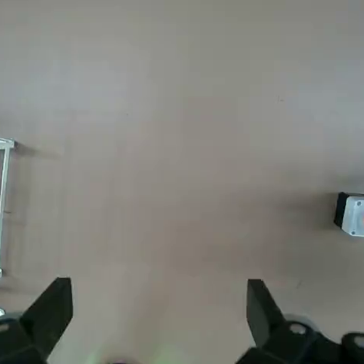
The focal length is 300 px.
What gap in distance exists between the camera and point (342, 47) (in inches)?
22.36

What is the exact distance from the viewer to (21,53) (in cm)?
57.9

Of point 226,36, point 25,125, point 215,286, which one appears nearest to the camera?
point 226,36

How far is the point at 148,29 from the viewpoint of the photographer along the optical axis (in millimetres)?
567

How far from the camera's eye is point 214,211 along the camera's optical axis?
632 mm

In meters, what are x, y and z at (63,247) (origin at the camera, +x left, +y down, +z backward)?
(0.261, 0.146, -0.652)

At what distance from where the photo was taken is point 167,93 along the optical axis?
0.59 metres

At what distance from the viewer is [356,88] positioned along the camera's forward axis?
1.910 feet

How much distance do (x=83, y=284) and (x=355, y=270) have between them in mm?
607

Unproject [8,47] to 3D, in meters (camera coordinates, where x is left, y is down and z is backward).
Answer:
(0.341, -0.263, -0.577)

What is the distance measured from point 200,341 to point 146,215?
330 millimetres

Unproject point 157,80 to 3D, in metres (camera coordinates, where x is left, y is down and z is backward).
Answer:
(0.047, -0.197, -0.584)

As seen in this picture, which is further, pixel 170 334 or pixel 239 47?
pixel 170 334

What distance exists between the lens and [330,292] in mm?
663

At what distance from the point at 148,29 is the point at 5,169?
0.41 meters

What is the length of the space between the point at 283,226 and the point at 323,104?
25.9 centimetres

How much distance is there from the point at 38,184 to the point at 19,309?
0.31 m

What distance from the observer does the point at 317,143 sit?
60.4 centimetres

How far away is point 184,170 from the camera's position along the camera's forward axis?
617 millimetres

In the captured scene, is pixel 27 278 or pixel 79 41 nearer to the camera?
pixel 79 41

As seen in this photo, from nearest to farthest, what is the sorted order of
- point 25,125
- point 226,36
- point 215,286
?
point 226,36
point 25,125
point 215,286

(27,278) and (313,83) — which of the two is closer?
(313,83)

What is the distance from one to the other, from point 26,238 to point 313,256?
633 mm
